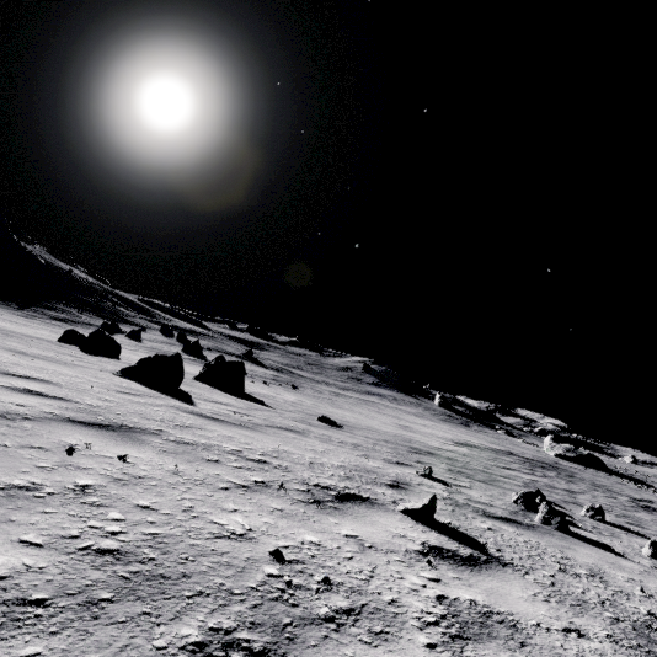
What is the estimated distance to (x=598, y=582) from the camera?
9.75 feet

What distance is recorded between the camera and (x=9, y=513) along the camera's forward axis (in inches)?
61.8

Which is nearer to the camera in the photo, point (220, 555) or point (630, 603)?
point (220, 555)

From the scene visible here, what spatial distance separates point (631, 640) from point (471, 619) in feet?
3.36

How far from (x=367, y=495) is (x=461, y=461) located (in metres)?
10.2

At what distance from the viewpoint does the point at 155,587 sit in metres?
1.35

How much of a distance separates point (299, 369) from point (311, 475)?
72.7 m

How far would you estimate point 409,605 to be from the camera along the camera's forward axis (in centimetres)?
172

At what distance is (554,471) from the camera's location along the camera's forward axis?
2314 centimetres

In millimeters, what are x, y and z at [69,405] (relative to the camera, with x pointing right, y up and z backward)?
(-2520, -776, -3887)

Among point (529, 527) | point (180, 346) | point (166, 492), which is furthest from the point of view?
point (180, 346)

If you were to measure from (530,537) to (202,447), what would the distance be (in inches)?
133

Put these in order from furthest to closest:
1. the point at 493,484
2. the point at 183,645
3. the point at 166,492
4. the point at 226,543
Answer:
the point at 493,484 > the point at 166,492 > the point at 226,543 > the point at 183,645

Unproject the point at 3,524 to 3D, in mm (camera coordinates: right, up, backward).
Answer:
(-1200, -734, -1482)

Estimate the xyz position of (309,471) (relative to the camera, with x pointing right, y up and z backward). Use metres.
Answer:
(-0.19, -1.48, -4.02)

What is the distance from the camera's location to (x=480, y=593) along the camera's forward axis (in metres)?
2.09

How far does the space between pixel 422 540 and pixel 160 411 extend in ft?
12.1

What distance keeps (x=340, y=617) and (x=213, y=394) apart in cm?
966

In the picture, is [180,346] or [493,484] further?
[180,346]

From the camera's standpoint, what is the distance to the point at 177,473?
8.87ft

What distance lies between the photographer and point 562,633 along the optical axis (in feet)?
6.19

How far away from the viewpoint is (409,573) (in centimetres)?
208

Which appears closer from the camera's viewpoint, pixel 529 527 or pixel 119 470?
pixel 119 470
